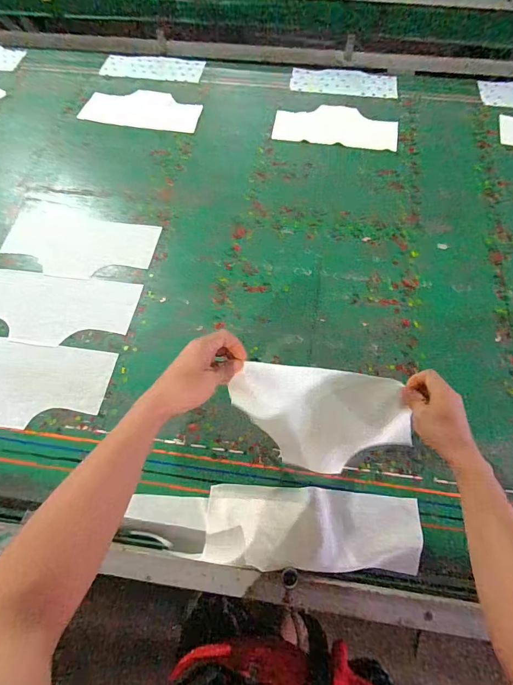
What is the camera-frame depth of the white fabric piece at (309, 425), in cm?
55.5
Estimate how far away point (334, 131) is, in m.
0.939
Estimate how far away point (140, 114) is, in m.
1.028
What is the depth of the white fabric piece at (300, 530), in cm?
53.9
